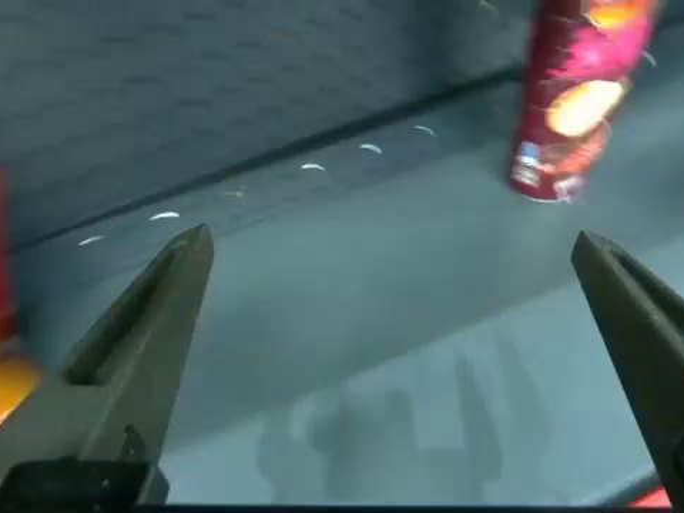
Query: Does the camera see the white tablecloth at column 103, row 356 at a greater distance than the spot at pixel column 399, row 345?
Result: Not in the image.
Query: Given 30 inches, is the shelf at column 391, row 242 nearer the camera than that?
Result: Yes.
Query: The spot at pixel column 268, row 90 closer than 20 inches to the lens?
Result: Yes.
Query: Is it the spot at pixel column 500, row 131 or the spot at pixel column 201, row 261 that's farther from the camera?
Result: spot at pixel column 500, row 131
